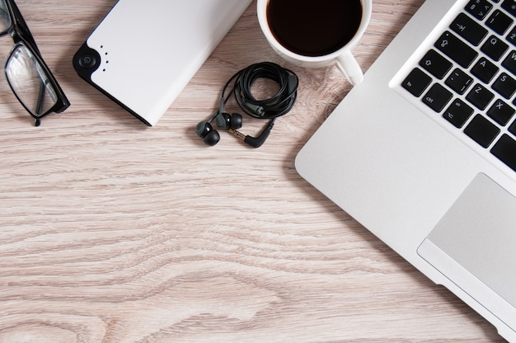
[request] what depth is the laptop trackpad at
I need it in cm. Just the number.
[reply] 60.4
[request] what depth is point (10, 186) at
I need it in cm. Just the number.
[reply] 64.7
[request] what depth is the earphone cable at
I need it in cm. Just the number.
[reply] 63.0
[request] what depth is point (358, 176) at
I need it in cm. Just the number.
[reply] 61.7
